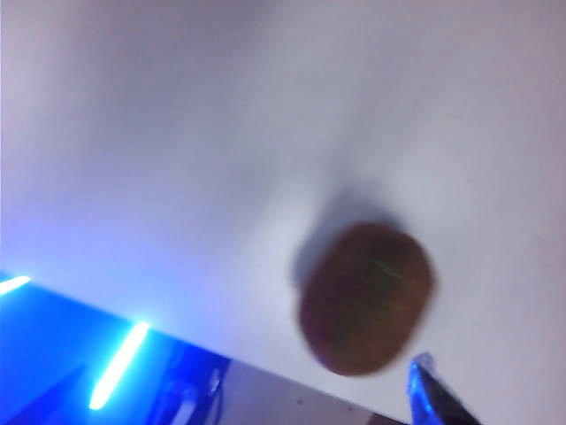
The depth of the surface at column 400, row 168 is 8.3 inches.
From the lens, the surface at column 368, row 399 is about 9.4 inches away.
From the viewpoint of this photo, the surface at column 261, row 25 is 7.7 inches away.
The estimated depth of the surface at column 208, row 277 from the camera is 8.7 inches.
